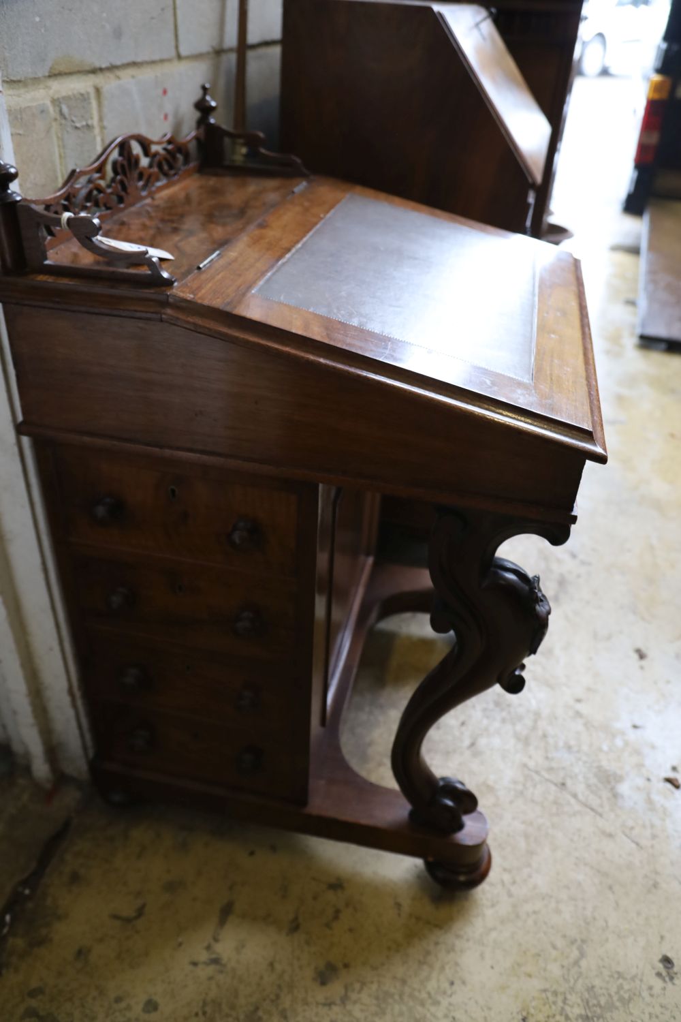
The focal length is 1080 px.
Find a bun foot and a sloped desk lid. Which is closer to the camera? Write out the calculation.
Bun foot: at (460, 872), depth ≈ 143.4 cm
Sloped desk lid: at (419, 304), depth ≈ 118.2 cm
Depths: 118.2 < 143.4
Closer to the camera: sloped desk lid
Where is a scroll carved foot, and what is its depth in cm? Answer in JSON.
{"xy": [478, 652], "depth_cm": 122.8}
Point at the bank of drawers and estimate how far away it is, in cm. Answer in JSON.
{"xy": [185, 617], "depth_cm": 131.9}
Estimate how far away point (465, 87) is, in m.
1.57
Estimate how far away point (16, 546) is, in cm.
132.1
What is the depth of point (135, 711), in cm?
143.2
